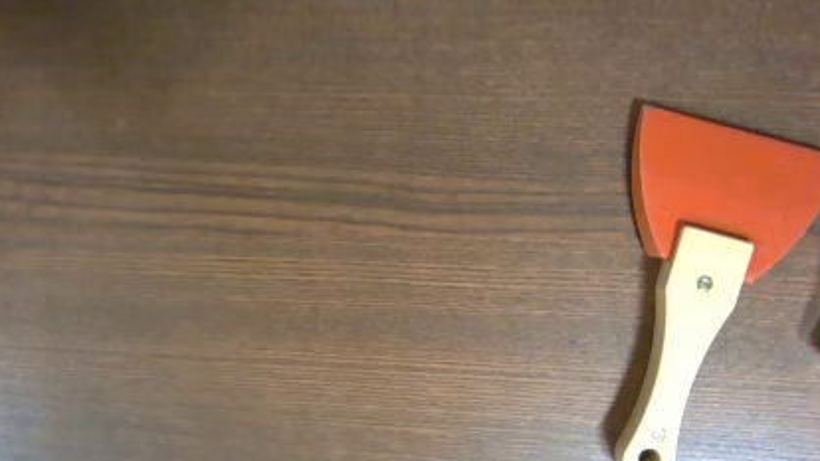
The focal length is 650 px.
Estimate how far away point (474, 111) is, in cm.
32.7
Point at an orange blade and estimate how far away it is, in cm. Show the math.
Pixel: (731, 181)
Edge pixels: (633, 175), (811, 223)
Size in the image = √((811 - 633)² + (223 - 175)²) = 184 px
Actual size ≈ 8.8 cm
Distance = focal length × actual size / size in the image = 650 × 8.8 / 184 = 31.1 cm
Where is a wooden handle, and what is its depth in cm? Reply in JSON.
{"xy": [704, 274], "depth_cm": 30.5}
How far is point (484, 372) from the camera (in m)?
0.330
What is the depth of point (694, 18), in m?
0.316
